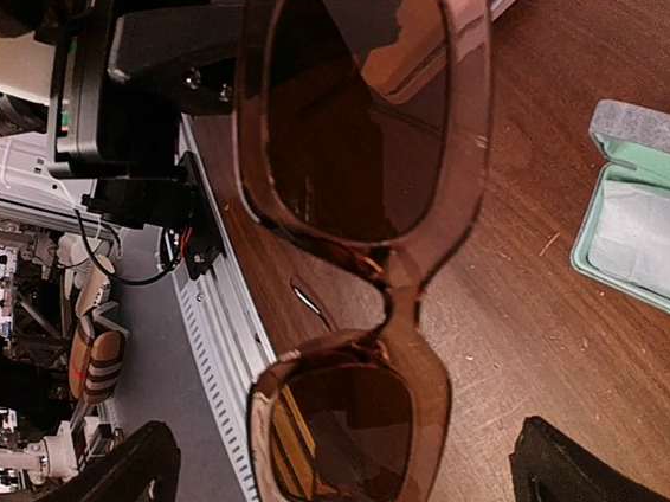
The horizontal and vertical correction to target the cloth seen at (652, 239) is 17 cm to the right and 1 cm up.
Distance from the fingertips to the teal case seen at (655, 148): 16 cm.
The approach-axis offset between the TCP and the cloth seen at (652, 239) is 10 cm.
